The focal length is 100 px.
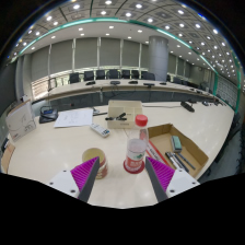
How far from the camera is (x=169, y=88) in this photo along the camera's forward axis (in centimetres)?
210.5

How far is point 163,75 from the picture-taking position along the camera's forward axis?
3768mm

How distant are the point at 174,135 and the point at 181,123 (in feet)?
0.783

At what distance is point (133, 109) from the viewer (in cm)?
60.8

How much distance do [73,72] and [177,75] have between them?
25.262 feet

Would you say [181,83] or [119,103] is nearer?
[119,103]

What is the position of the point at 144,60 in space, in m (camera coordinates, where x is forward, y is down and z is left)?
(5.319, -4.103, -1.461)

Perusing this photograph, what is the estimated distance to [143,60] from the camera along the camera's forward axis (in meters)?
5.302

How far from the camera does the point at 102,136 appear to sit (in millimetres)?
505

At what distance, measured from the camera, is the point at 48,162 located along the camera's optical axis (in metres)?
0.316

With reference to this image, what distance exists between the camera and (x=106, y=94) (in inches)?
72.91

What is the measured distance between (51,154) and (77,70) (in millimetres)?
4998

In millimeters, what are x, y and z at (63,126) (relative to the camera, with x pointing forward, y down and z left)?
(554, 29, 407)

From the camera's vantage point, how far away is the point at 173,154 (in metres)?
0.394

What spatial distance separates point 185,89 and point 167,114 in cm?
239.0

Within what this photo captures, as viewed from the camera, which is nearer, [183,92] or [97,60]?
[183,92]

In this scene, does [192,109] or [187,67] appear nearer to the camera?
[192,109]
